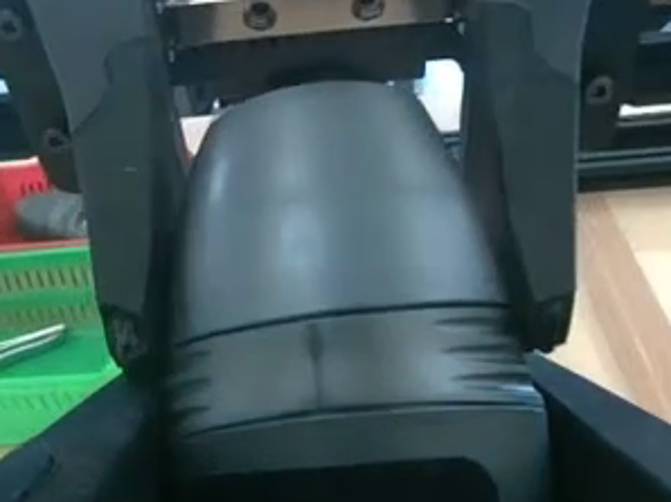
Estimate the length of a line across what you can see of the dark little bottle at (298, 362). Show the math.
Real size ≈ 3.8 cm
Opposite edges: (170, 362), (523, 362)
Size in pixels = 523 - 170 = 353 px
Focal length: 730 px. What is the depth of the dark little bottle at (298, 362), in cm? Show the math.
Depth = focal length * real size / size in pixels = 730 * 3.8 / 353 = 7.9 cm
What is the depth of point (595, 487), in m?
0.077
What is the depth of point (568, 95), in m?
0.094
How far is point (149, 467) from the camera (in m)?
0.080
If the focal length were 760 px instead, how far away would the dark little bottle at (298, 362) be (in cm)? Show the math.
Depth = focal length * real size / size in pixels = 760 * 3.8 / 353 = 8.2 cm
